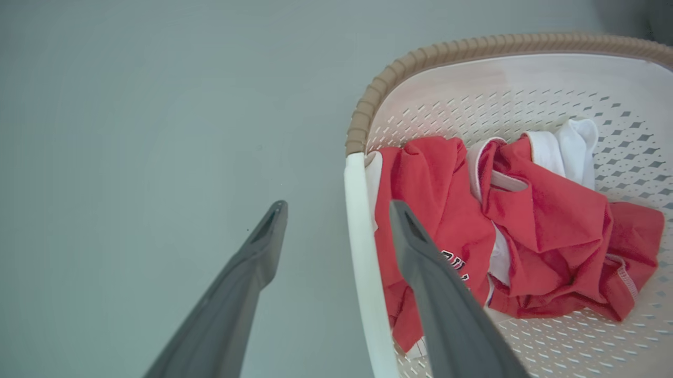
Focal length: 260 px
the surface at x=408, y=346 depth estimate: 0.18 metres.
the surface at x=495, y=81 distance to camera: 0.19 metres.
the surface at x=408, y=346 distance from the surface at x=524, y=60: 0.22 metres.
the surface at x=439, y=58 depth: 0.16 metres.
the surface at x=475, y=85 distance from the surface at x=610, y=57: 0.10 metres.
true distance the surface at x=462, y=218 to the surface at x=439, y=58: 0.12 metres.
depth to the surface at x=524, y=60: 0.18 metres.
